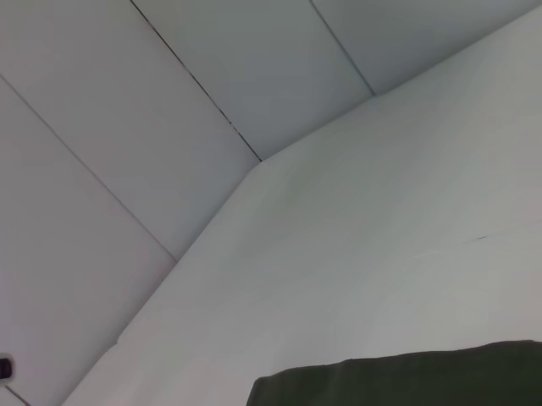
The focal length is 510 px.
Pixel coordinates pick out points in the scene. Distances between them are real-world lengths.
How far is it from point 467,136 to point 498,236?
230 millimetres

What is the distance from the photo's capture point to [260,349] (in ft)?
1.79

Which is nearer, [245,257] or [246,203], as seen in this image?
[245,257]

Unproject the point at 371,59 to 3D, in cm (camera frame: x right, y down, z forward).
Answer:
(18.7, -28.6, 100.8)

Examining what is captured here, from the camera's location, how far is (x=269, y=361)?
1.684 ft

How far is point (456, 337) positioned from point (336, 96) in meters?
0.80

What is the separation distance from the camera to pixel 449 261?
1.467 ft

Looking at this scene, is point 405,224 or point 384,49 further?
point 384,49

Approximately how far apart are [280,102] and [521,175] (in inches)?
29.95

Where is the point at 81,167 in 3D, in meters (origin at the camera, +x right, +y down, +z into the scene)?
(-0.381, -0.076, 1.017)

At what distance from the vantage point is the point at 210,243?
3.380 ft

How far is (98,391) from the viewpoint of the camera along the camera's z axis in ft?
2.57

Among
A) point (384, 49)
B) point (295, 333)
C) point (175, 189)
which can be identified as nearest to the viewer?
point (295, 333)

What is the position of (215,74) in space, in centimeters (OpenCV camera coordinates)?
(-14.2, -31.0, 121.8)

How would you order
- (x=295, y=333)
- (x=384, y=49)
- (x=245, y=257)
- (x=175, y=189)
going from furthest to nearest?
(x=175, y=189)
(x=384, y=49)
(x=245, y=257)
(x=295, y=333)

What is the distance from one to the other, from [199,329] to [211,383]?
0.504 feet

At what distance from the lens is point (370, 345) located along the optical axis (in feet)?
1.40

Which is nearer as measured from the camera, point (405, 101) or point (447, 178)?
point (447, 178)

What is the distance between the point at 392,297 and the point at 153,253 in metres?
0.71

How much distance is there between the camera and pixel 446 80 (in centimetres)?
84.4

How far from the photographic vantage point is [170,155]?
1.17 metres

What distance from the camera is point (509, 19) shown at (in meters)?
0.86
